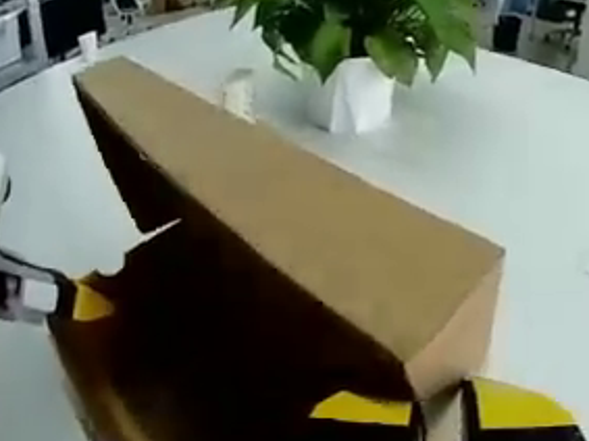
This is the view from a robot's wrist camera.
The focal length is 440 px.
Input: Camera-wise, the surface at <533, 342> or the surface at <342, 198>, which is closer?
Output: surface at <342, 198>
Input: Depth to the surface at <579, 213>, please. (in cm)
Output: 44.7
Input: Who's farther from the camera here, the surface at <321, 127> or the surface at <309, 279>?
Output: surface at <321, 127>
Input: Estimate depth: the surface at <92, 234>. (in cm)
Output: 53.8
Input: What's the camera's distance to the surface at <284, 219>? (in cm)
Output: 11.7
